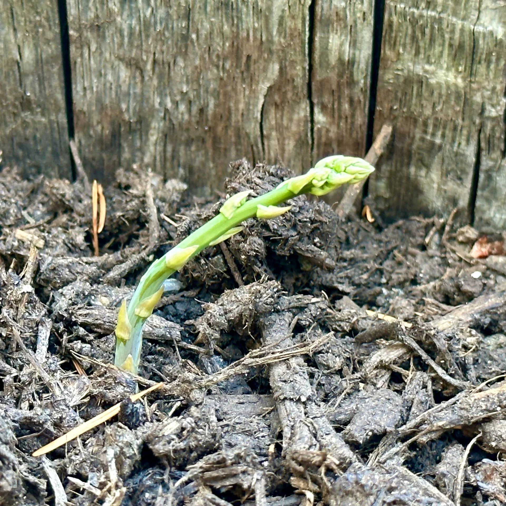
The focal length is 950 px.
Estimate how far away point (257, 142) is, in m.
0.486
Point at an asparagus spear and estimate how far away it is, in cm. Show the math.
Pixel: (217, 234)
Edge pixels: (116, 327), (341, 155)
Size in pixels = sqrt((341 - 116)**2 + (327 - 155)**2) = 283 px
Actual size ~ 11.1 cm
Distance = focal length * actual size / size in pixels = 950 * 11.1 / 283 = 37.3 cm
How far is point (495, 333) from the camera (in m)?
0.433
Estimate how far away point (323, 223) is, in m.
0.440
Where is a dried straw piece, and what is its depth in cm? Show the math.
Pixel: (90, 423)
Edge pixels: (33, 456), (162, 383)
Size in pixels = sqrt((162 - 33)**2 + (456 - 383)**2) = 148 px
Actual size ~ 5.6 cm
Distance = focal length * actual size / size in pixels = 950 * 5.6 / 148 = 35.9 cm
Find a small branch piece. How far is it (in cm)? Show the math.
Pixel: (371, 160)
Edge pixels: (339, 218), (390, 125)
Size in pixels = sqrt((390 - 339)**2 + (218 - 125)**2) = 106 px
Actual size ~ 5.3 cm
Distance = focal length * actual size / size in pixels = 950 * 5.3 / 106 = 47.5 cm
